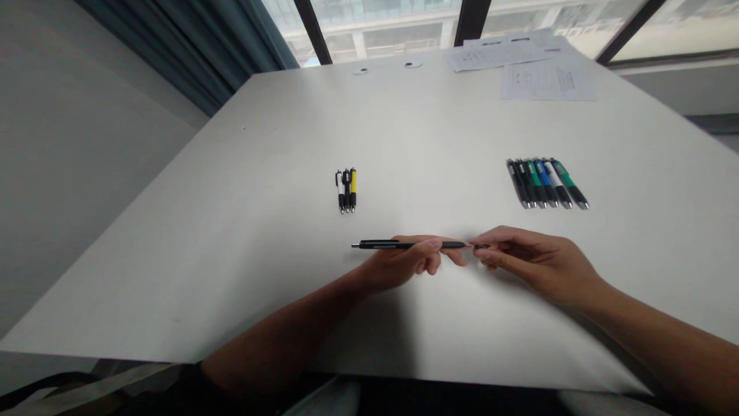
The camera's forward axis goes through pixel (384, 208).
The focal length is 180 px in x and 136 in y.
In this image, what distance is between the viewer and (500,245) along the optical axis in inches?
9.07

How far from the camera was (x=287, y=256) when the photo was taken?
29.7 centimetres

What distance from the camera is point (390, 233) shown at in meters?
0.302

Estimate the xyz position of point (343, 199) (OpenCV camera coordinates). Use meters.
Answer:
(-0.079, -0.022, 0.350)

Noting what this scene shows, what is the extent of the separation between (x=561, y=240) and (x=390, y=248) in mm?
176

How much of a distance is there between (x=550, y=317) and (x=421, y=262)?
172mm

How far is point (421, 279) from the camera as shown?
26.1 centimetres

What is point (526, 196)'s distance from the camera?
308 mm

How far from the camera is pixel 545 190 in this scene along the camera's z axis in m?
0.311

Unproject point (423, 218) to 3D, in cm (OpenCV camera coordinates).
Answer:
(7.3, 2.6, 33.5)

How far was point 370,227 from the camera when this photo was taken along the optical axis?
0.316m

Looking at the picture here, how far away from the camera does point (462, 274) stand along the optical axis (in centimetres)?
25.9

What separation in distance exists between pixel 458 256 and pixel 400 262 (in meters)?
0.075

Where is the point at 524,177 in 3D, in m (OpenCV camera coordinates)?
(0.257, -0.073, 0.330)

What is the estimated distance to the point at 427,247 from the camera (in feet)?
0.632
